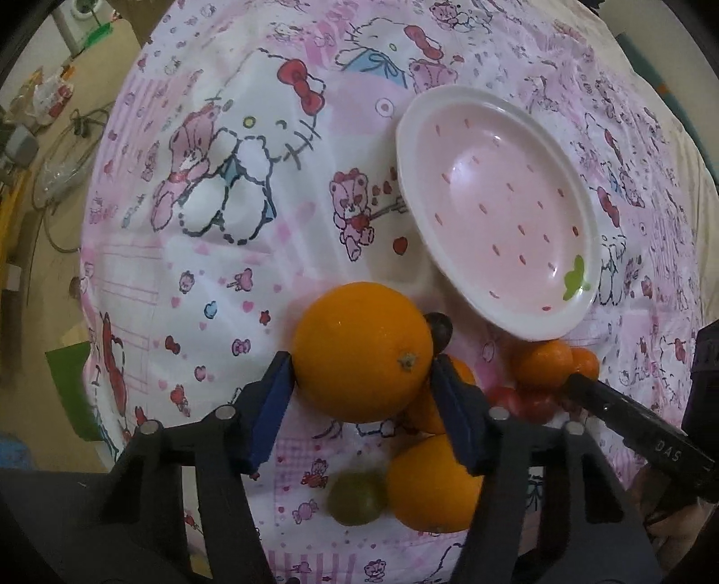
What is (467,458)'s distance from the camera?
0.211 ft

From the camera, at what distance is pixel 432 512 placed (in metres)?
0.09

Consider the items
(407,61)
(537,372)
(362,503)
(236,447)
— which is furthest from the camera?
(407,61)

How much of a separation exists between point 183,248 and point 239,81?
0.11m

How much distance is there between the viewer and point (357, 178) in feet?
0.49

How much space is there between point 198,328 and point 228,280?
27 mm

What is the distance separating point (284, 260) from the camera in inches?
5.11

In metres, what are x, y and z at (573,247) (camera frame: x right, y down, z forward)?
(0.183, -0.035, 0.185)

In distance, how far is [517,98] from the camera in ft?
0.65

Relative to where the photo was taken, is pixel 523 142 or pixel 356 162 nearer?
pixel 356 162

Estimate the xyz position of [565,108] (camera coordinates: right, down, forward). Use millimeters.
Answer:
(269, -236, 229)

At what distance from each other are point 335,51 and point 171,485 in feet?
0.86

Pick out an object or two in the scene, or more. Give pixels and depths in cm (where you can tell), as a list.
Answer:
- green fruit [357, 496]: 11.0 cm
- dark grape [440, 326]: 14.1 cm
- floor [63, 288]
- Hello Kitty cloth [234, 180]: 12.0 cm
- empty pink plate [494, 216]: 18.0 cm
- large orange [361, 351]: 9.9 cm

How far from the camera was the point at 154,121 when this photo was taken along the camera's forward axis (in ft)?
0.46

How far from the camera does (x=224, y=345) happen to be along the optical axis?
4.53 inches

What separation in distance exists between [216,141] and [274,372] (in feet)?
0.40

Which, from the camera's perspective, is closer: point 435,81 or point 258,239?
point 258,239

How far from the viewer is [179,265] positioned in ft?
0.37
